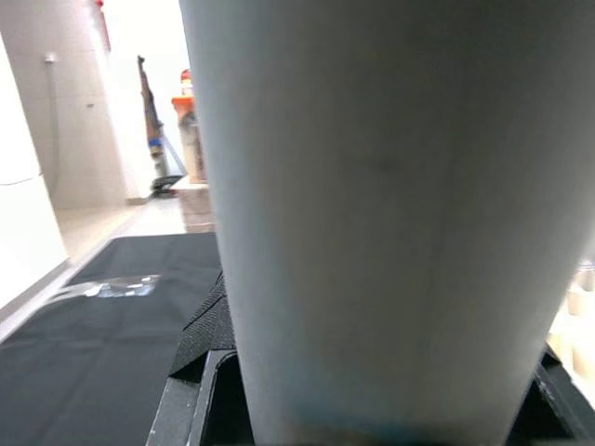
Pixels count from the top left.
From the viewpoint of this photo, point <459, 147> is 4 centimeters away.
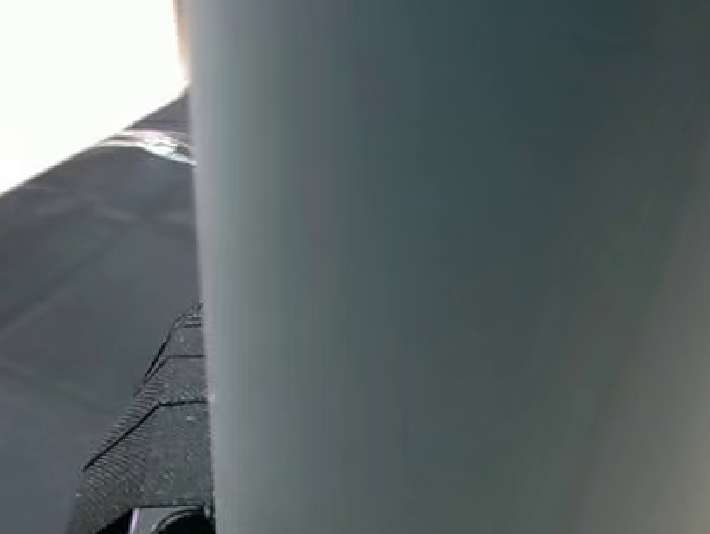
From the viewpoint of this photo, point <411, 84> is 4 centimeters away.
